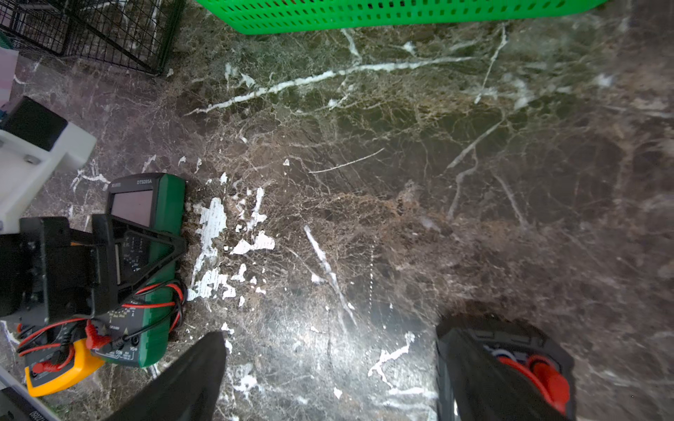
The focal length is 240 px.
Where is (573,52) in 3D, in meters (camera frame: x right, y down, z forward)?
(0.156, -0.096, 0.153)

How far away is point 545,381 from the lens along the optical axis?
4.44 inches

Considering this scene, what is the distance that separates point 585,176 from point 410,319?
140 mm

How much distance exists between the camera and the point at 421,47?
18.4cm

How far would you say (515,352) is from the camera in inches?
5.08

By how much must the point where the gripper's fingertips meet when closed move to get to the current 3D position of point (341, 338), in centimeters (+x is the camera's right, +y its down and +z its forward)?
(0.6, 4.4, 9.4)

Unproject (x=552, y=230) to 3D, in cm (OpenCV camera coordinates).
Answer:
(14.0, 1.1, 15.1)

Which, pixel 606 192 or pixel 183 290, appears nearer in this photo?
pixel 606 192

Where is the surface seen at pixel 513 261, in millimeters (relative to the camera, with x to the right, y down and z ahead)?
(119, 31, 156)

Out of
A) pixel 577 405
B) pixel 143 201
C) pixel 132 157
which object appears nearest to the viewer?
pixel 577 405

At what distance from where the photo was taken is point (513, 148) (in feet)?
0.525

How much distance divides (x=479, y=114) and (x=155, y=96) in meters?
0.338

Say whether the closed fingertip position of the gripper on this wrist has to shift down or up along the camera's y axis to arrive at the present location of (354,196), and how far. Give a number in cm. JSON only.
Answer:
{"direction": "up", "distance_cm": 6.2}

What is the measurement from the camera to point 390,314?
0.585 feet

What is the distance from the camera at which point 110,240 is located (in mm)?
170

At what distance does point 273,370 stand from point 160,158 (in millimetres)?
243

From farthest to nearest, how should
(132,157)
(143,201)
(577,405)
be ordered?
(132,157)
(143,201)
(577,405)

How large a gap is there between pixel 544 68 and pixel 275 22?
0.205 meters

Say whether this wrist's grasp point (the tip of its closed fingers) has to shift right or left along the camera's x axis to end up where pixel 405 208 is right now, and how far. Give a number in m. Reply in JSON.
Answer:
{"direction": "right", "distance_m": 0.054}

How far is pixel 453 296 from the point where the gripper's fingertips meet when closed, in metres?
0.109

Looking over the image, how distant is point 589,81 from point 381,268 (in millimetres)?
175

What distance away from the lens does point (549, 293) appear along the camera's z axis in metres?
0.149

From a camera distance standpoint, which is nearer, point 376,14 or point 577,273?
point 577,273

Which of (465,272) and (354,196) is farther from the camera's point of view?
(354,196)

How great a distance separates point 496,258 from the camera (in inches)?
6.27

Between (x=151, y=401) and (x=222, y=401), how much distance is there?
0.674ft

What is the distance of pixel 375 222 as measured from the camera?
0.187m
